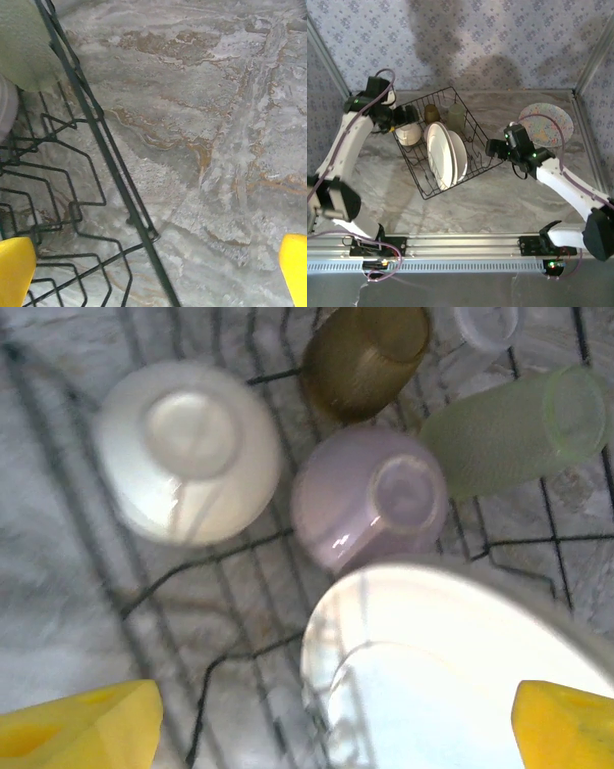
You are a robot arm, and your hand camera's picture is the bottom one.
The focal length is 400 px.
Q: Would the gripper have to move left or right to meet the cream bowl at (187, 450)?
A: left
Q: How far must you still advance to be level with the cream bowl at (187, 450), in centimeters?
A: approx. 14.3 centimeters
